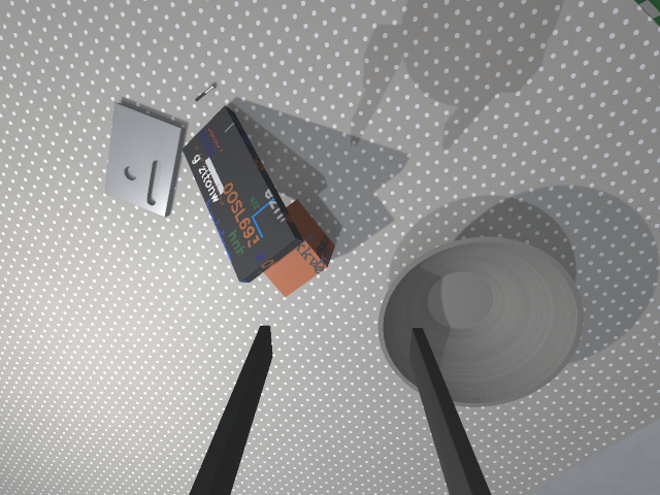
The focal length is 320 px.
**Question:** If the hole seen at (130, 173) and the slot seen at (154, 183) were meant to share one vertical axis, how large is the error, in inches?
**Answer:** 1.1 inches

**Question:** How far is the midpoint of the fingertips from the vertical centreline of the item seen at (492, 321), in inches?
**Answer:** 5.5 inches

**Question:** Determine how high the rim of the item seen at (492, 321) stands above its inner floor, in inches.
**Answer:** 2.3 inches

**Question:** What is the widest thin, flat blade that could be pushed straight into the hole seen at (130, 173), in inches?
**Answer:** 0.6 inches

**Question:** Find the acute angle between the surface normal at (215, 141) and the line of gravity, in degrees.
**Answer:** 31 degrees

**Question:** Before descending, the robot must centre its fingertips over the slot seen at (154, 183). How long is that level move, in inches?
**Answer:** 9.2 inches

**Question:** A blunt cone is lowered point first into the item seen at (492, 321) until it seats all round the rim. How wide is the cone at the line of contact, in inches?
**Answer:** 6.8 inches

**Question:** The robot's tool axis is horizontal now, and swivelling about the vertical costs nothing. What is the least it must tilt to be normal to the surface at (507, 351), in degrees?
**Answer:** 44 degrees

